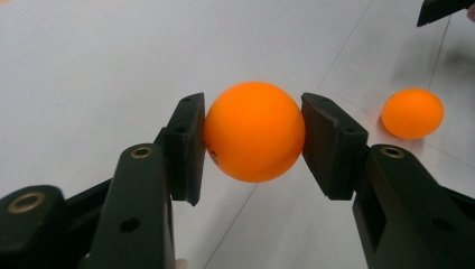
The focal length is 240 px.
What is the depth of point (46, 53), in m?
0.210
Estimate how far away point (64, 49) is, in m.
0.214
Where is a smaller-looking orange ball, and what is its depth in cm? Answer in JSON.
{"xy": [412, 109], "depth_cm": 17.9}
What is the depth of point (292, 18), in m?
0.277
